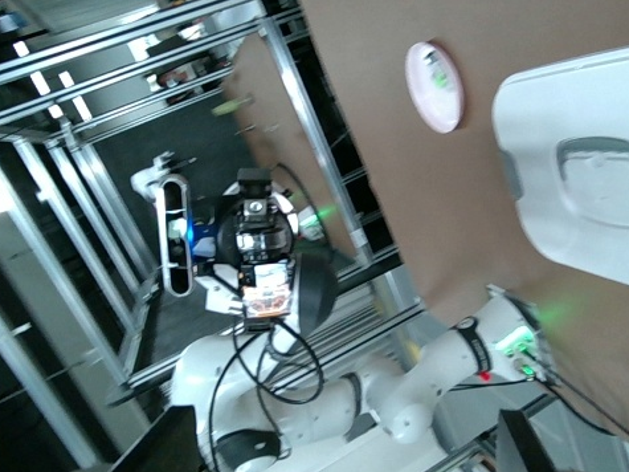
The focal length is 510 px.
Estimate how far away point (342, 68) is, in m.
1.513
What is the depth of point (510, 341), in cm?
112.2
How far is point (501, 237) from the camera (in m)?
1.087
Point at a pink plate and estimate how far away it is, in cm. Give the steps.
Position in the image: (433, 82)
Endpoints: (420, 43), (449, 131)
Span in pixels = sqrt((449 - 420)^2 + (131 - 43)^2) = 93 px
Physical span: about 18.0 cm
Depth = focal length * physical span / span in pixels = 510 * 18.0 / 93 = 98.7 cm
